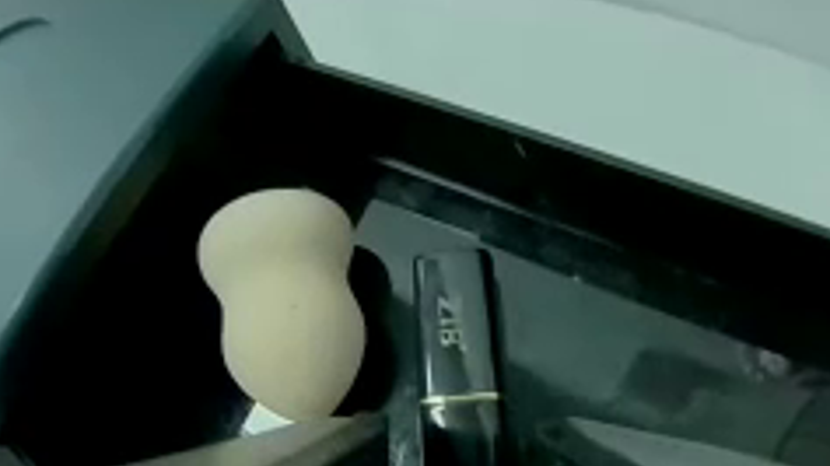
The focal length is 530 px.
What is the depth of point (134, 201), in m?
0.119
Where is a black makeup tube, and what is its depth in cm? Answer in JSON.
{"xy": [450, 348], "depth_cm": 12.5}
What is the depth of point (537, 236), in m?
0.151
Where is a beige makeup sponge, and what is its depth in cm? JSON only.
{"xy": [288, 299], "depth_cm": 11.8}
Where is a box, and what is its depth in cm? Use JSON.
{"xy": [758, 278], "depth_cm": 12.3}
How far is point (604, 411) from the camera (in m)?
0.128
